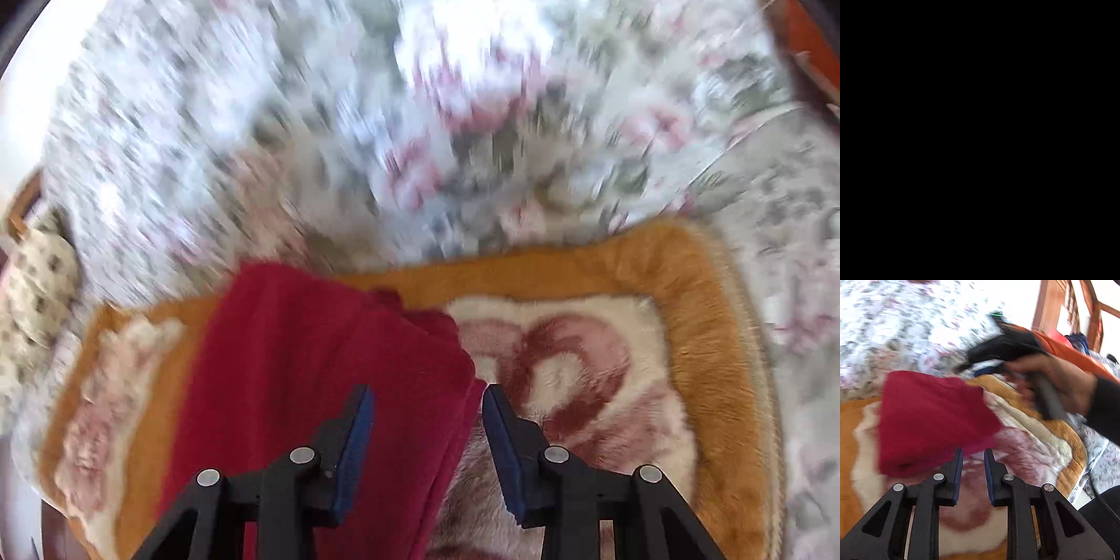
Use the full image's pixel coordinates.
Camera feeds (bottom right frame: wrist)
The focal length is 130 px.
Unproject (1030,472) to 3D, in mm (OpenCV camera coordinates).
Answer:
(84, 87, 198)

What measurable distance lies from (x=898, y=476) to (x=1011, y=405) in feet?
0.950

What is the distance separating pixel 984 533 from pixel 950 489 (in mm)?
95

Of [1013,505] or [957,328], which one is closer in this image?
[1013,505]

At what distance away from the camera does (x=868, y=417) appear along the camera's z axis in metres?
0.214

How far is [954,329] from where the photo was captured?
412mm

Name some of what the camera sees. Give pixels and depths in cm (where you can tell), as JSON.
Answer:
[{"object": "orange cloth", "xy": [1072, 351], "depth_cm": 34.8}, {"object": "dark red garment", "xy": [932, 420]}]

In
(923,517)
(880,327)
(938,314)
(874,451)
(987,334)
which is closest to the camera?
(923,517)

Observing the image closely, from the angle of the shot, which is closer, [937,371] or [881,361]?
[881,361]

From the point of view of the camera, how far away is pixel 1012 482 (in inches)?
2.87

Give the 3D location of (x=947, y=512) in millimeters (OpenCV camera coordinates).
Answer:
(-35, 104, 120)

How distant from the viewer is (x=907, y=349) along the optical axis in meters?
0.333

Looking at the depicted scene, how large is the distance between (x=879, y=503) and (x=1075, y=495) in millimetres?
271

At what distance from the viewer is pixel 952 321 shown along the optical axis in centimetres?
39.7

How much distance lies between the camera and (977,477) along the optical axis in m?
0.169

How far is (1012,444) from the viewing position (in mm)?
235

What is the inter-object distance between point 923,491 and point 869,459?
0.507ft

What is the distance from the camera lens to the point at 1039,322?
81.5 cm
